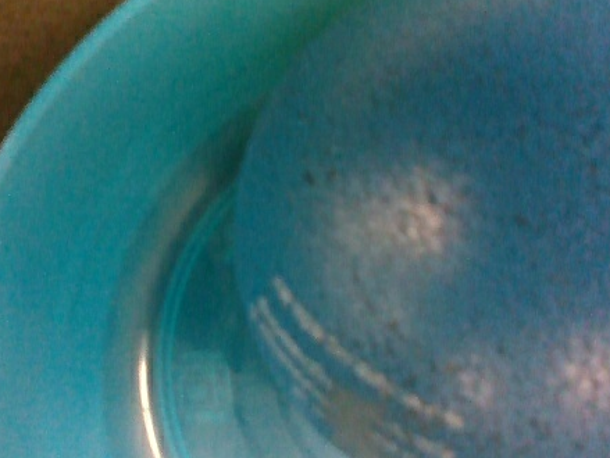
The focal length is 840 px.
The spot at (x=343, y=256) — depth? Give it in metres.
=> 0.077 m
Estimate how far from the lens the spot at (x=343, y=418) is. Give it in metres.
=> 0.085 m
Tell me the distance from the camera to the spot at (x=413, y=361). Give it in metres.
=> 0.076 m
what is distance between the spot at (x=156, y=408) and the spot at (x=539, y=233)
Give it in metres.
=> 0.078 m
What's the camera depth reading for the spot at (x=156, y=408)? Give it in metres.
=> 0.131 m
